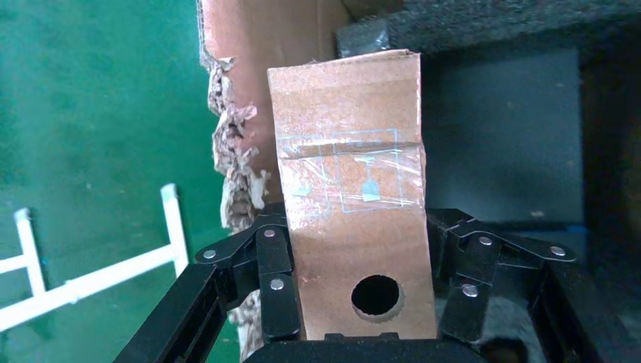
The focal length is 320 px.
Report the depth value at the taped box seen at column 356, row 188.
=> approximately 12.1 cm
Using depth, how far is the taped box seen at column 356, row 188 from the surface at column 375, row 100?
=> approximately 3.3 cm
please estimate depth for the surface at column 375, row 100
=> approximately 11.5 cm
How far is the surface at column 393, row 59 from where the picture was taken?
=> approximately 11.2 cm
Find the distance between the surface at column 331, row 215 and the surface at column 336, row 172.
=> approximately 1.6 cm
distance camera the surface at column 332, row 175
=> approximately 12.1 cm
